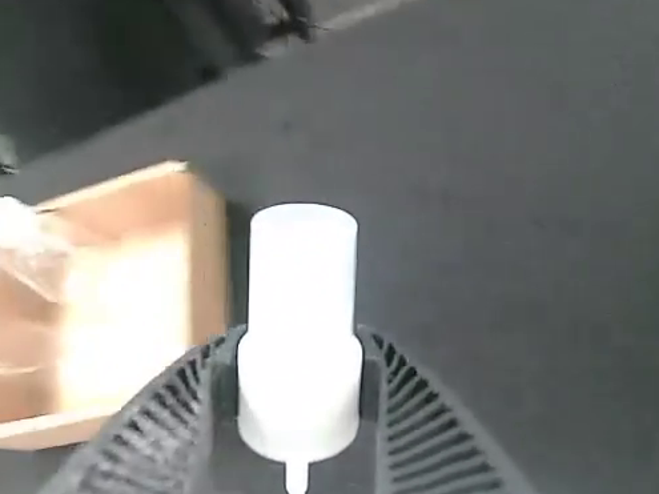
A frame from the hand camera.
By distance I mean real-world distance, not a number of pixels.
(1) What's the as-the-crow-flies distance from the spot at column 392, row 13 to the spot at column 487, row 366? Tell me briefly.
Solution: roughly 0.247m
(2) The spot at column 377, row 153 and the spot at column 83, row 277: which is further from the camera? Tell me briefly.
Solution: That's the spot at column 83, row 277.
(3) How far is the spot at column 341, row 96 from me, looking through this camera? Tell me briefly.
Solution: Roughly 0.401m.
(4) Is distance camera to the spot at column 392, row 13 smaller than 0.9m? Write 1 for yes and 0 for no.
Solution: 1
